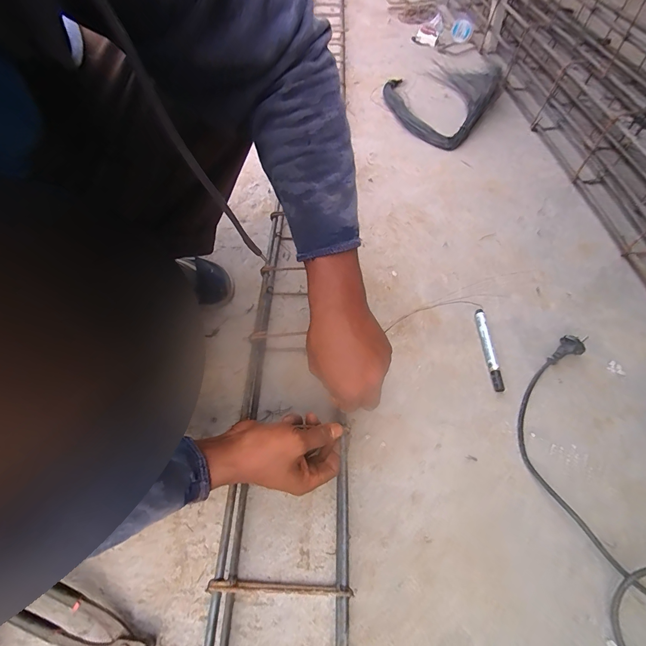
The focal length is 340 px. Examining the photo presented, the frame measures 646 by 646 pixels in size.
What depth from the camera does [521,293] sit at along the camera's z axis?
2.036 feet

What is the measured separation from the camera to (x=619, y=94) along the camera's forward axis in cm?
73.0

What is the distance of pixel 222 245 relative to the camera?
71.2cm

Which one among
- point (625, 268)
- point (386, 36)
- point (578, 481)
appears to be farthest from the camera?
point (386, 36)

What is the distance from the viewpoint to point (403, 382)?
52.4cm

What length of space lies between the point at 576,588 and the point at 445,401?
24.3 cm

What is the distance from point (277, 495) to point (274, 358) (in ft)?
0.658

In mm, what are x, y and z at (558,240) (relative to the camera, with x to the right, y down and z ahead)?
(486, -170, 709)

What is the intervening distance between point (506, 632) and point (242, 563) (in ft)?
0.980

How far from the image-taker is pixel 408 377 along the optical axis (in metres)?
0.529

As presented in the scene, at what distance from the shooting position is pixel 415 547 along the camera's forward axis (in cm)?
41.5

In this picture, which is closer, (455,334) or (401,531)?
(401,531)

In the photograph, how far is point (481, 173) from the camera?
833mm

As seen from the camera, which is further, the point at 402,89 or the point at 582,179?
the point at 402,89

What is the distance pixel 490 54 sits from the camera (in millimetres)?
1163

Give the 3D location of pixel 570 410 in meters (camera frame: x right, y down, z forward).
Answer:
(0.360, 0.128, 0.499)

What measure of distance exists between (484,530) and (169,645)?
0.378 metres

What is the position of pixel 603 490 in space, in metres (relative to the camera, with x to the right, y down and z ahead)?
(0.357, 0.214, 0.437)

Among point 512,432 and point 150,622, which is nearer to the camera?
point 150,622

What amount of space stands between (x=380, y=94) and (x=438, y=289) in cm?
80.2

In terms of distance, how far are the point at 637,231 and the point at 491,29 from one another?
94.1 cm

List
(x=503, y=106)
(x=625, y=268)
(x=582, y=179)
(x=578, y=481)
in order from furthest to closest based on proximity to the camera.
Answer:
(x=503, y=106) > (x=582, y=179) > (x=625, y=268) > (x=578, y=481)

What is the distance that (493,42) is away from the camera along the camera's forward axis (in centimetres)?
115.7
